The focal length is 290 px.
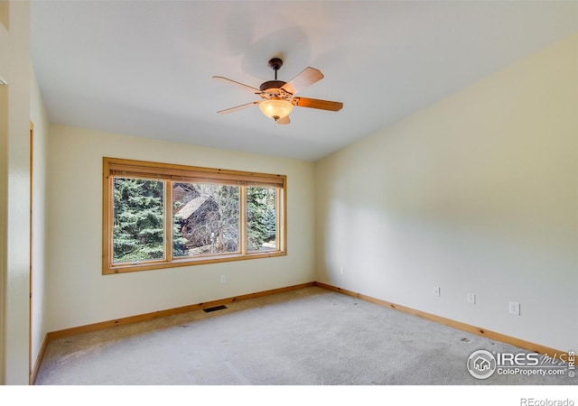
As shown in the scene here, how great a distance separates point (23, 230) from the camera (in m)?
1.06

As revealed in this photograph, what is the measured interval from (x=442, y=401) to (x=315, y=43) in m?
2.45

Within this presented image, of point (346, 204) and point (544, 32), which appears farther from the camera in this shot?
point (346, 204)

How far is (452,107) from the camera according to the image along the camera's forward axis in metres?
3.53

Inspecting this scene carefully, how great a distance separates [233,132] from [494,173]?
3131mm

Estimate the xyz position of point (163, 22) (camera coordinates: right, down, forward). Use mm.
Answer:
(-866, -1244, 2023)

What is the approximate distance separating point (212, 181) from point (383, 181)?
2.52 meters

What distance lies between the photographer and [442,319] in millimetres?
3604

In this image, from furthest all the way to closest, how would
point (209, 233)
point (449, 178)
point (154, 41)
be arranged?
point (209, 233), point (449, 178), point (154, 41)

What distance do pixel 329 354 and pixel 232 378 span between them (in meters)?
0.94

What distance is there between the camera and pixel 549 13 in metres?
2.38

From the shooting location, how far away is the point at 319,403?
3.66 feet

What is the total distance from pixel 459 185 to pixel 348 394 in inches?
121

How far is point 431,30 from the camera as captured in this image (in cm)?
242

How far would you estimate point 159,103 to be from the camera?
305 centimetres

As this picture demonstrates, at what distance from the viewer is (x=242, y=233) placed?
15.5ft

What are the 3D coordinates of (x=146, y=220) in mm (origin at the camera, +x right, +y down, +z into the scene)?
(-1854, 230, 3838)

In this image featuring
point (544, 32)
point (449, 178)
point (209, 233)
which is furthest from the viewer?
point (209, 233)

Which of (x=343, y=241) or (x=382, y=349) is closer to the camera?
(x=382, y=349)

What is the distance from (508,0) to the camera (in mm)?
2205

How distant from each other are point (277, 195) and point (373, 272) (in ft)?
6.63

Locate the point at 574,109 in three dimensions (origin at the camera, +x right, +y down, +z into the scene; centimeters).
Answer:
(258, -85, 266)

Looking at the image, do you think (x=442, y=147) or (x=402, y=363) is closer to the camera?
(x=402, y=363)
